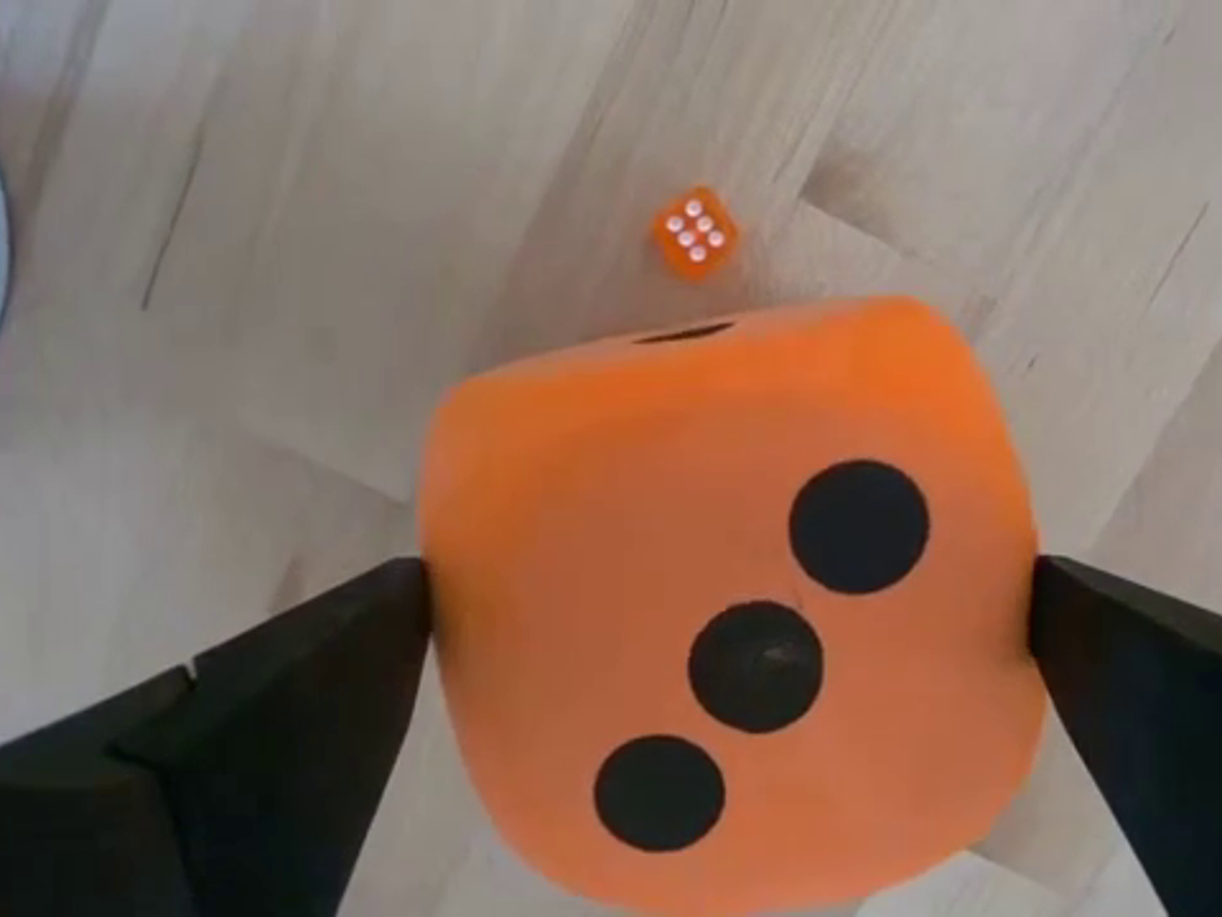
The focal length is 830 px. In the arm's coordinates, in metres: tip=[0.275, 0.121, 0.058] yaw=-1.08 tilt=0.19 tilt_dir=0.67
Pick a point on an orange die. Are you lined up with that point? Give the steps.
Orange die: pixel (729, 650)
Where the gripper would land: (742, 599)
Error right in the image ~ -0.001 m
Error up in the image ~ -0.005 m
Image right, in the arm's axes = (cos(yaw), sin(yaw)) = (cos(-1.08), sin(-1.08)) = (0.471, -0.882)
Image up, in the arm's axes = (-sin(yaw), cos(yaw)) = (0.882, 0.471)
Move = error right * image right + error up * image up = -0.001 * (0.471, -0.882) + (-0.005) * (0.882, 0.471) = (-0.005, -0.001) m
Target = tip + move = (0.275, 0.121) + (-0.005, -0.001) = (0.270, 0.120) m
Length of the move = sqrt((-0.005)**2 + (-0.001)**2) = 0.005 m
Lined up (within 0.02 m)? 0.005 < 0.02, so yes
